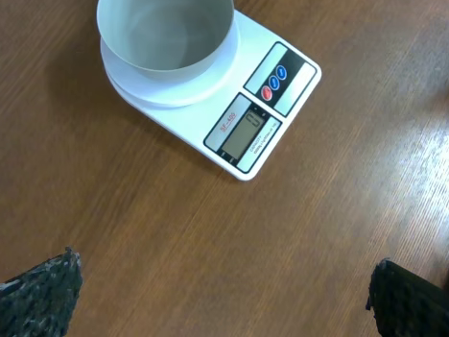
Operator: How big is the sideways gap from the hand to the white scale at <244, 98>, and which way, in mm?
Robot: right by 14 mm
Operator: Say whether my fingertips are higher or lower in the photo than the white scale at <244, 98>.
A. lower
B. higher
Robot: A
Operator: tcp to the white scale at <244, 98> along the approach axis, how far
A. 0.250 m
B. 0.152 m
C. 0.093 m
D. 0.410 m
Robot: A
